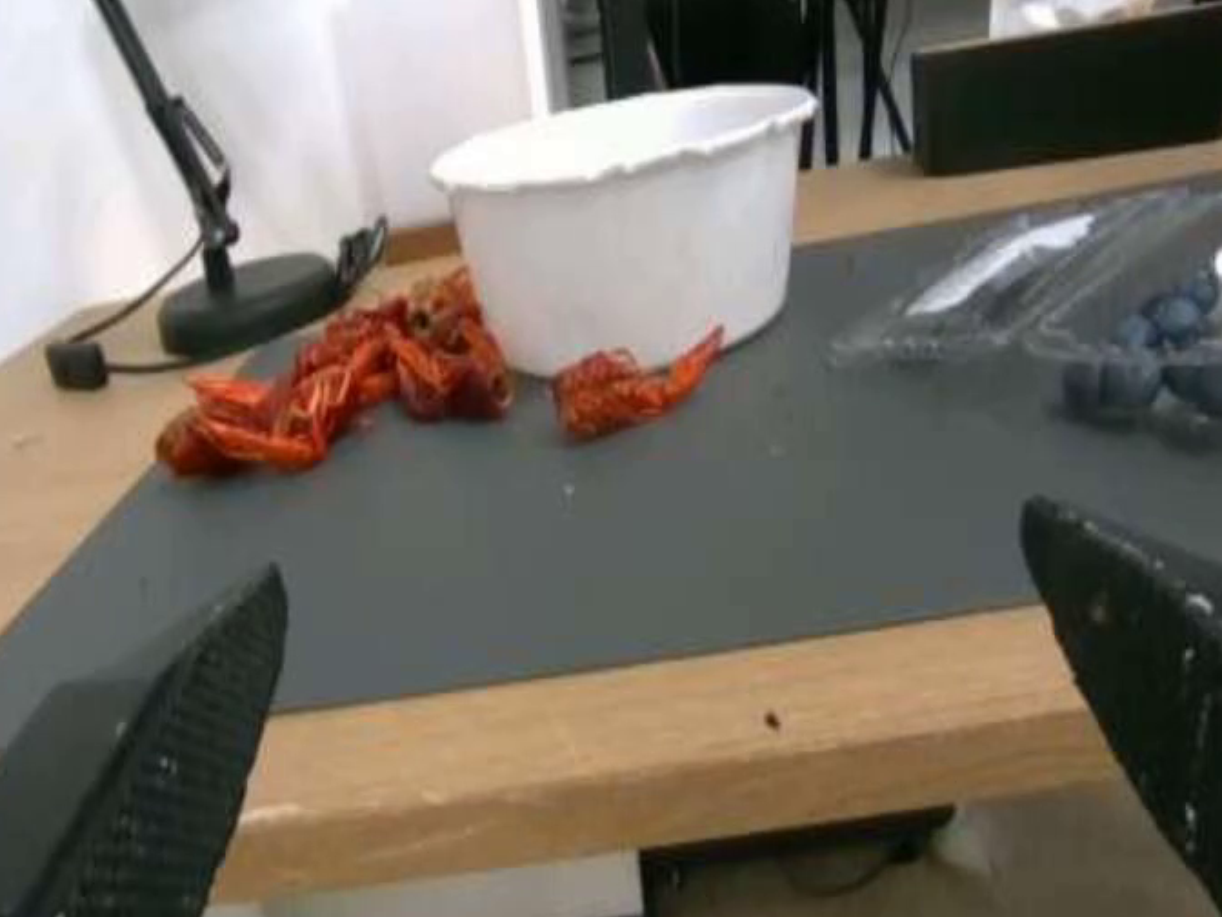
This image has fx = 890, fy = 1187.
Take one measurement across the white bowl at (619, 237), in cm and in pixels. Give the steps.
Real size ≈ 18.0 cm
Edge pixels: (471, 271), (794, 199)
Size in the image = √((794 - 471)² + (271 - 199)²) = 331 px
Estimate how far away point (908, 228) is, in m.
0.622
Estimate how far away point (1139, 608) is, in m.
0.095
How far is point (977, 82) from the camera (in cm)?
70.4
